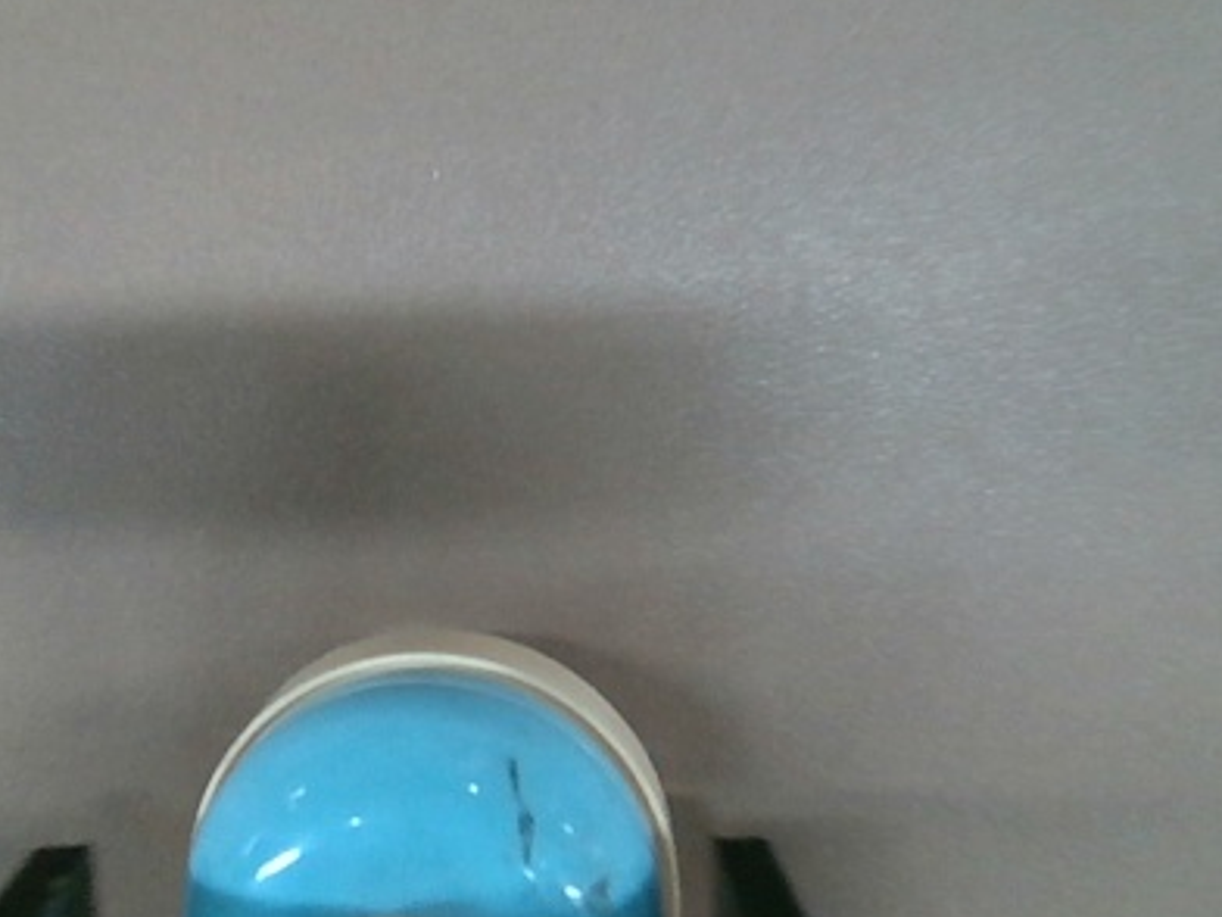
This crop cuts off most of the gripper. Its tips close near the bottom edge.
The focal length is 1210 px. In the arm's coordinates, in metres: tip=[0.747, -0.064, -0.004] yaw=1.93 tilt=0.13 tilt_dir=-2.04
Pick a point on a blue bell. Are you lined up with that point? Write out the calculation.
Blue bell: pixel (428, 906)
Where the gripper would land: (402, 877)
Offset right in the image ≈ 0.009 m
Offset up in the image ≈ 0.013 m (as if seen from straight overhead; perspective puts the point's pixel below the landing spot)
Image right, in the arm's axes = (cos(yaw), sin(yaw)) = (cos(1.93), sin(1.93)) = (-0.352, 0.936)
Image up, in the arm's axes = (-sin(yaw), cos(yaw)) = (-0.936, -0.352)
Move = offset right · image right + offset up · image up = 0.009 · (-0.352, 0.936) + 0.013 · (-0.936, -0.352) = (-0.015, 0.004) m
Goal = tip + move = (0.747, -0.064) + (-0.015, 0.004) = (0.732, -0.060) m
Length of the move = √((-0.015)² + 0.004²) = 0.016 m
Lined up (within 0.02 m)? 0.016 < 0.02, so yes
